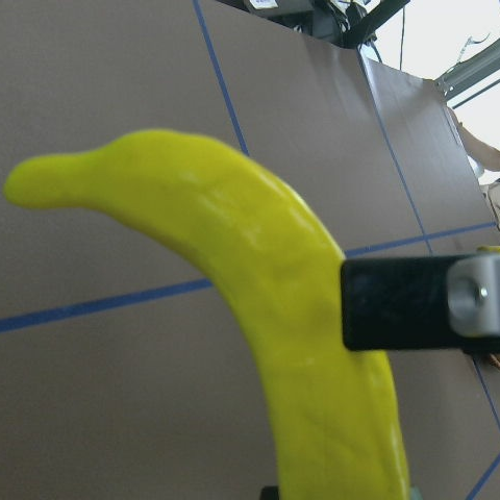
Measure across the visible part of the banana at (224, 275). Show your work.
Actual size ~ 12.7 cm
Opposite edges: (106, 145), (407, 475)
Apparent size = sqrt((407 - 106)**2 + (475 - 145)**2) = 447 px
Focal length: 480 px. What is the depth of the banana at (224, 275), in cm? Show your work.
Distance from the camera = focal length * actual size / apparent size = 480 * 12.7 / 447 = 13.6 cm
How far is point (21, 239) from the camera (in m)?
0.39
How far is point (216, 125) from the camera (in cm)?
60.3
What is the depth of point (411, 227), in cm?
88.6
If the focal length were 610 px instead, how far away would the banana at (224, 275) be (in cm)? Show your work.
Distance from the camera = focal length * actual size / apparent size = 610 * 12.7 / 447 = 17.3 cm
